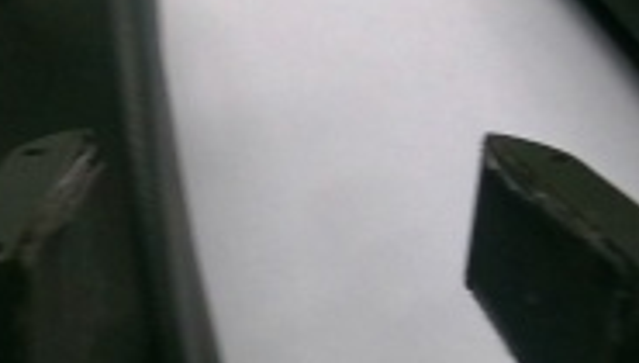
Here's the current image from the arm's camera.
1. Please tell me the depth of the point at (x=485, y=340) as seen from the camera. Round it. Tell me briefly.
It's 16 centimetres away.
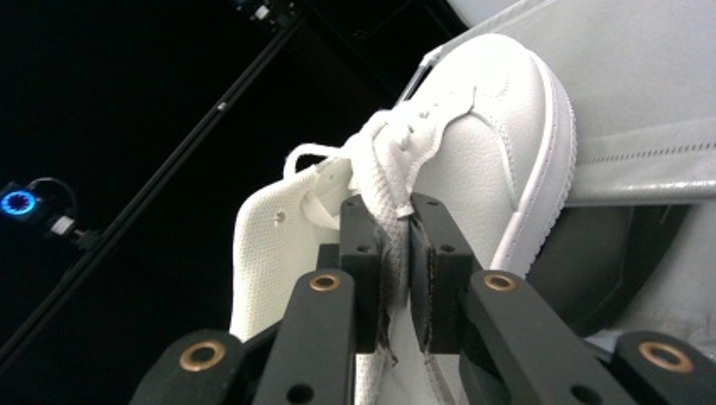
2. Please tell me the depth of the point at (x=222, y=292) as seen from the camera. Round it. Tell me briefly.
It's 115 centimetres away.
